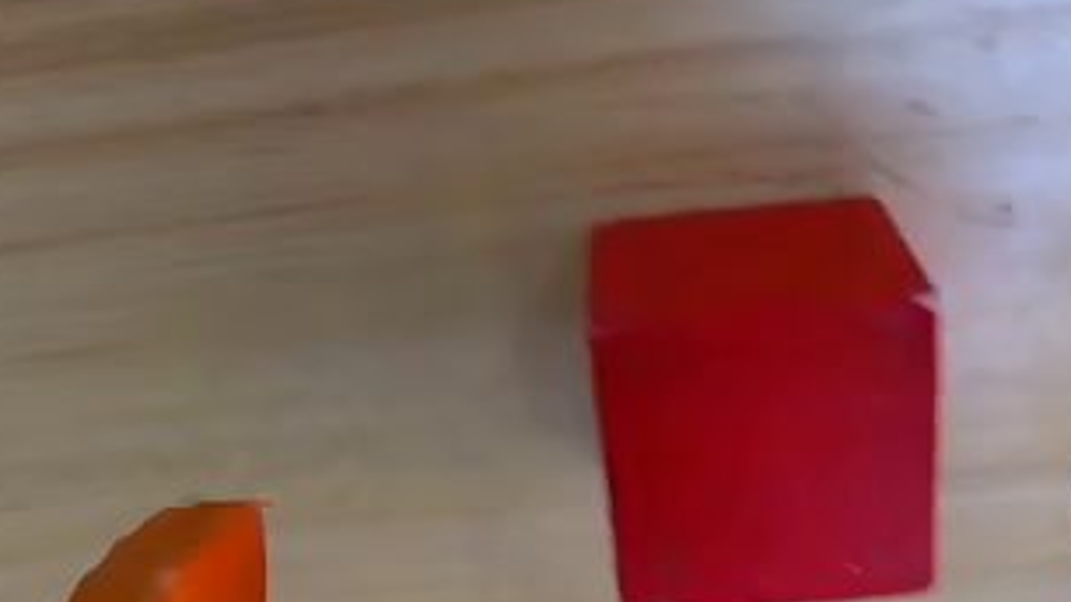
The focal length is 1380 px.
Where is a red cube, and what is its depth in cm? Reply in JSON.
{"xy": [768, 337], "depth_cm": 15.3}
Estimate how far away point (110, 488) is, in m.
0.212
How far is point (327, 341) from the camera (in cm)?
20.1
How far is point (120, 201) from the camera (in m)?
0.192
